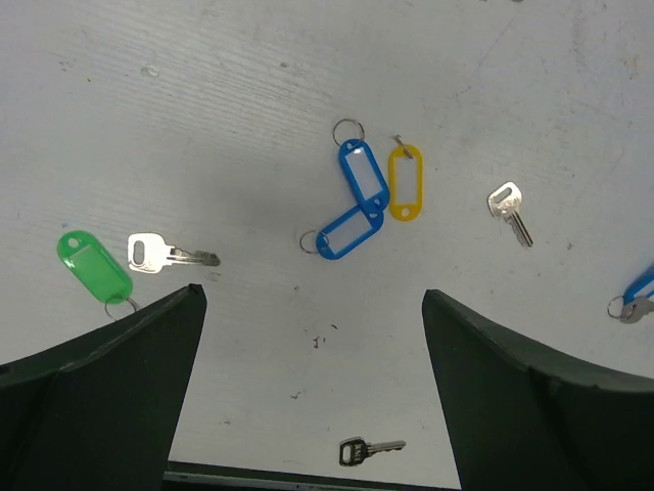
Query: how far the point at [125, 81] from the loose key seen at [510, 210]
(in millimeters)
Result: around 253 millimeters
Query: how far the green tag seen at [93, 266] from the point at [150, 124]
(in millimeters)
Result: around 89 millimeters
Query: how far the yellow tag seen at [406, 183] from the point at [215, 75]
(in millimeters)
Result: around 131 millimeters
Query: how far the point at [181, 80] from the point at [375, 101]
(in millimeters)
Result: around 112 millimeters
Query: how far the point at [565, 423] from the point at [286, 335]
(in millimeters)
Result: around 221 millimeters
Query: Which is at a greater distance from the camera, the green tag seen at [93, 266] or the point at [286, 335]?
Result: the point at [286, 335]
